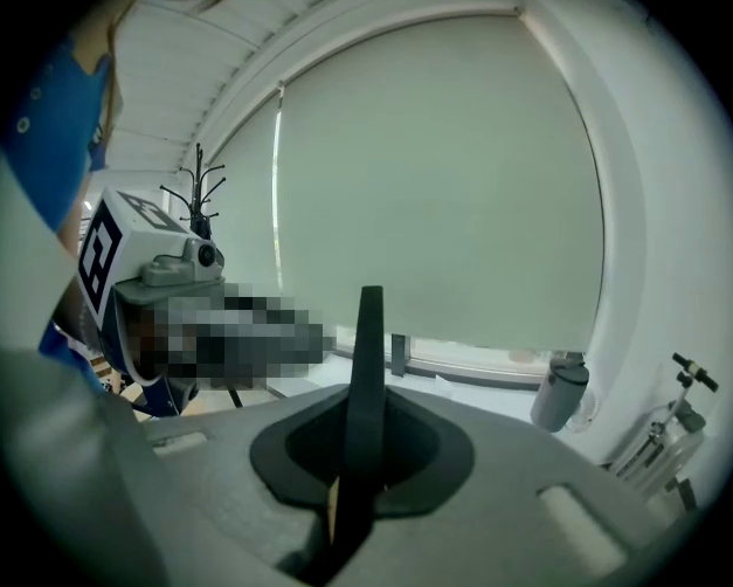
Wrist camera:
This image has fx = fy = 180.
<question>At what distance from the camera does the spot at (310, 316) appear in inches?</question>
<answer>44.4</answer>
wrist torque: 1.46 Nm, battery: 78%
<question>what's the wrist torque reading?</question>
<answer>1.46 Nm</answer>
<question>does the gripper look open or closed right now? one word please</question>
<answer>closed</answer>
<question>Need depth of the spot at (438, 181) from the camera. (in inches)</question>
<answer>24.6</answer>
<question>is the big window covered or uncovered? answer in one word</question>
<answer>covered</answer>
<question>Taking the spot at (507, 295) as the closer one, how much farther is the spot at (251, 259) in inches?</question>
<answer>30.0</answer>
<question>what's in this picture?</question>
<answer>a fisheye view of a bright room with a dark gripper in front, a large pale blind over a window, a black coat stand, a grey bin and someone in blue on the left next to a device with black and white markers.</answer>
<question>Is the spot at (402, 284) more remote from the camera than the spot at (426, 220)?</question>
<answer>yep</answer>
